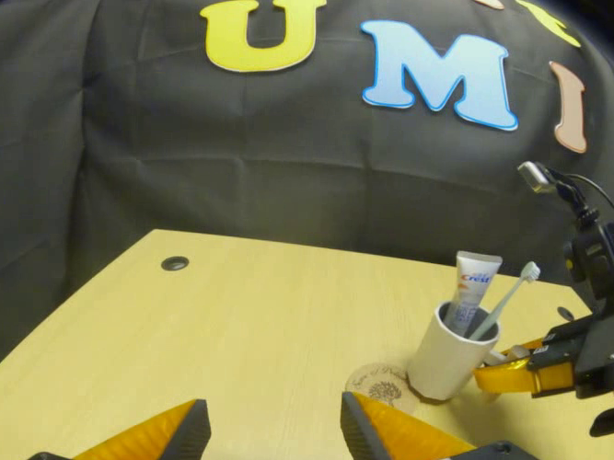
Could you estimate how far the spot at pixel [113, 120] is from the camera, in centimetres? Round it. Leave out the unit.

81

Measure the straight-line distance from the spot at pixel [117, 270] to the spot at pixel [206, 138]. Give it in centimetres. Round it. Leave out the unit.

50

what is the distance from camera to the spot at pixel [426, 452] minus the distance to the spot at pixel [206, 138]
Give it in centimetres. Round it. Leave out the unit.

-75

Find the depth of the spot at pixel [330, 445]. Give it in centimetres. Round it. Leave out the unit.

27

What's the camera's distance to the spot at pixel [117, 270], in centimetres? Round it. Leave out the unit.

62

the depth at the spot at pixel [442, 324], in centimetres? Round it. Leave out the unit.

32

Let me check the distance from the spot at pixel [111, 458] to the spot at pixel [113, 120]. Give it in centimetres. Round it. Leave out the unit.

111

